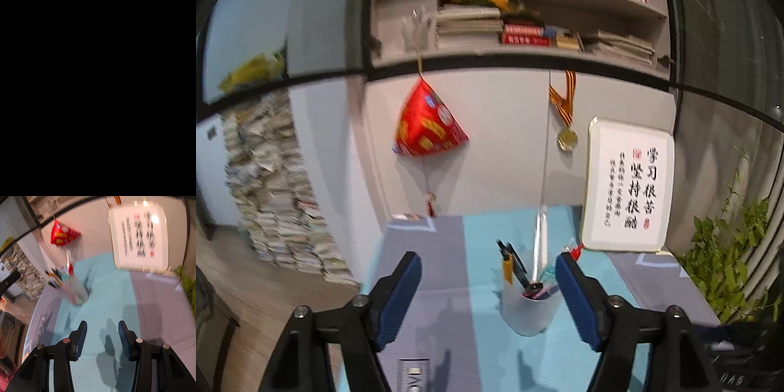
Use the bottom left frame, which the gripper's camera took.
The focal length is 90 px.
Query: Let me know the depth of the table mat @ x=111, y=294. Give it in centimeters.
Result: From where the picture was taken, the table mat @ x=111, y=294 is about 26.6 centimeters away.
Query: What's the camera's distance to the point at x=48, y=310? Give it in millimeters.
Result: The camera sees the point at x=48, y=310 at a depth of 323 millimeters.
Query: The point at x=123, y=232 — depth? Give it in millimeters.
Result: The point at x=123, y=232 sits 249 millimeters from the camera.
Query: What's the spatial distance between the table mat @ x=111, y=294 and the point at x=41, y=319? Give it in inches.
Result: Going straight from the table mat @ x=111, y=294 to the point at x=41, y=319 covers 11.0 inches.
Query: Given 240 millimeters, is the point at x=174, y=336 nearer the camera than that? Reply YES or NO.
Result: YES
